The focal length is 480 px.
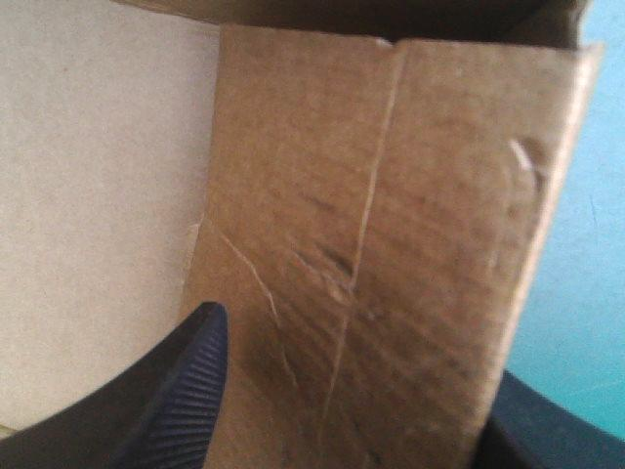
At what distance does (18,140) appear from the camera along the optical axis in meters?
0.171

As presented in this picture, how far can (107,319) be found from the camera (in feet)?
0.612

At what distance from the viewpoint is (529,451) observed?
0.064 metres

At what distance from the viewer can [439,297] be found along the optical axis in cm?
7.7

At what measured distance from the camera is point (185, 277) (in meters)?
0.176

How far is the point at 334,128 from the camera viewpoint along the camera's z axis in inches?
3.85

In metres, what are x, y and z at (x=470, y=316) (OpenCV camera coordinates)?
(0.024, 0.016, 0.073)

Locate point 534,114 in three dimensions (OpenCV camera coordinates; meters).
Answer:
(0.030, -0.013, 0.065)

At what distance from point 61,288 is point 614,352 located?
21.3 cm

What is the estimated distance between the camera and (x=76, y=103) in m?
0.167

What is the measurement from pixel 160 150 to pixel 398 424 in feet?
0.409

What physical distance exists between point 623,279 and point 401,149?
0.145 metres

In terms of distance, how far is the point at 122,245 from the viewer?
179 mm

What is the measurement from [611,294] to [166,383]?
0.559 feet

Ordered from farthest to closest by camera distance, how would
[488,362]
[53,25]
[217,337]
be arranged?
1. [53,25]
2. [217,337]
3. [488,362]

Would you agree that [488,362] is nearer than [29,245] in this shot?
Yes

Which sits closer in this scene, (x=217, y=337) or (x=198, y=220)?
(x=217, y=337)

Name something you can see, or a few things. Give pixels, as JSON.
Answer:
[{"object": "creased wall", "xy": [391, 245]}]
